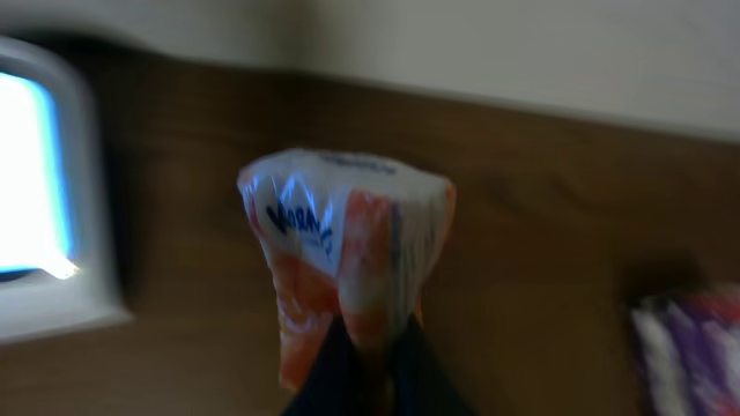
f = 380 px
Of the two, the spot at (x=688, y=313) and the spot at (x=607, y=120), the one nearest the camera is the spot at (x=688, y=313).
Comparing the spot at (x=586, y=183) with the orange-and-white packet at (x=341, y=247), the nearer to the camera is the orange-and-white packet at (x=341, y=247).
Looking through the camera, the spot at (x=163, y=281) is about 21.7 cm away.
Between the spot at (x=191, y=105) and the spot at (x=679, y=169), the one lying at greater depth is the spot at (x=679, y=169).
From where the picture was taken, the spot at (x=661, y=113) is about 39.5 cm away.
